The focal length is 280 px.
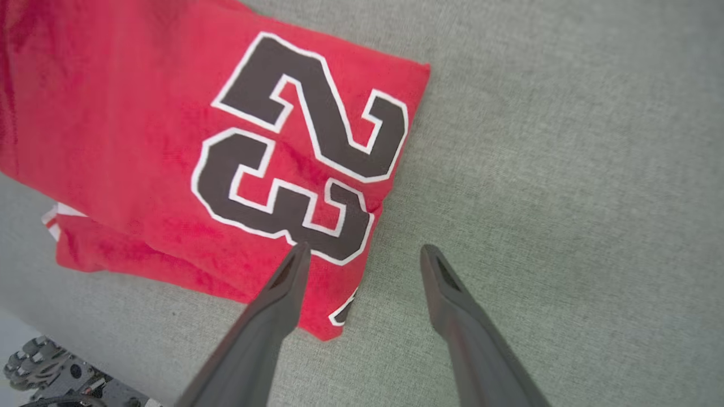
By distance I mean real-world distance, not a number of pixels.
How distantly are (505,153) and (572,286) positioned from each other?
80mm

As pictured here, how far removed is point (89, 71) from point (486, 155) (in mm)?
239

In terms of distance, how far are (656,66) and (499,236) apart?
133mm

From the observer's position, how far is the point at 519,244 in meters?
0.150

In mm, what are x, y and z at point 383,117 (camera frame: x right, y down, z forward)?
(10, -39, 128)

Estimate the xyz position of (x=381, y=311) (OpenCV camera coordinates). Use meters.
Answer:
(0.012, 0.062, 0.158)

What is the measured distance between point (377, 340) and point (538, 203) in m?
0.118

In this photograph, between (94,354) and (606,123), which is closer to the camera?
(606,123)

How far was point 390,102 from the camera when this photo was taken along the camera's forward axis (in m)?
0.129

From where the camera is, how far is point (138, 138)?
0.152 m

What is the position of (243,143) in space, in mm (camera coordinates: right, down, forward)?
(-50, -25, 118)

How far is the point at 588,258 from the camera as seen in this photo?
14.6cm

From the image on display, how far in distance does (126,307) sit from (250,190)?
0.483 ft

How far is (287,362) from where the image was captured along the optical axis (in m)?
0.167

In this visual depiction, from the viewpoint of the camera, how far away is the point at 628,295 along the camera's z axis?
0.473 feet

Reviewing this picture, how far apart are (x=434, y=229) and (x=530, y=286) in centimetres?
6.0

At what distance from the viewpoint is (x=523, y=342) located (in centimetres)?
15.0

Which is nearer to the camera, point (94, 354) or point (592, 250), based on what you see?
point (592, 250)

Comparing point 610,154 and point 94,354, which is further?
point 94,354

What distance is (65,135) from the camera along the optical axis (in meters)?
0.161

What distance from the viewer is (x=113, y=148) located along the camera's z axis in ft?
0.511
